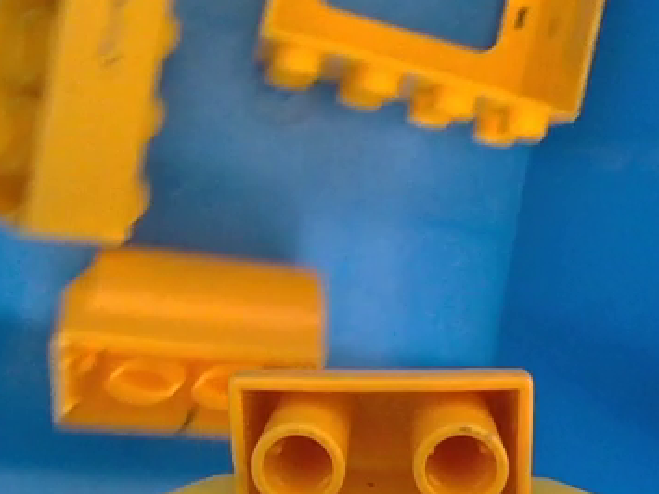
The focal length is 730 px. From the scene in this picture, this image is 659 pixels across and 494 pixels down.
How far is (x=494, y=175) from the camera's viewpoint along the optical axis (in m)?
0.18

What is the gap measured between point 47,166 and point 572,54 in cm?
10.6

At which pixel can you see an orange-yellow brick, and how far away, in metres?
(381, 442), 0.080 metres

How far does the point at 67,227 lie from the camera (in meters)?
0.13

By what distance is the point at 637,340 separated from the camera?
0.429 feet

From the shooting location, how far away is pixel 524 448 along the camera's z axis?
0.07 meters

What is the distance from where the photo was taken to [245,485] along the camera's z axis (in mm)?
75

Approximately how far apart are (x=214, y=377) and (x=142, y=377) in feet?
0.04

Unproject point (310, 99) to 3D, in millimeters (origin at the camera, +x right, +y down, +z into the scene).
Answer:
(-4, -34, 166)

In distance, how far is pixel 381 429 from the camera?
0.08 metres

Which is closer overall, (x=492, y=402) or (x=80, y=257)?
(x=492, y=402)

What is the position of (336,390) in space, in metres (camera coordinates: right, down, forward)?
(0.001, 0.015, 0.078)

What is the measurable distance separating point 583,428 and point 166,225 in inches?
3.87

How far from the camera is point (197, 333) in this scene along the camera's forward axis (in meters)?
0.14

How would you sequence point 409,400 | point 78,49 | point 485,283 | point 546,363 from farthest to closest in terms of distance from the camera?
1. point 485,283
2. point 546,363
3. point 78,49
4. point 409,400

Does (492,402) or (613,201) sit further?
(613,201)

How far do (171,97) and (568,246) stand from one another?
0.304ft

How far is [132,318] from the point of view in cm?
13.3
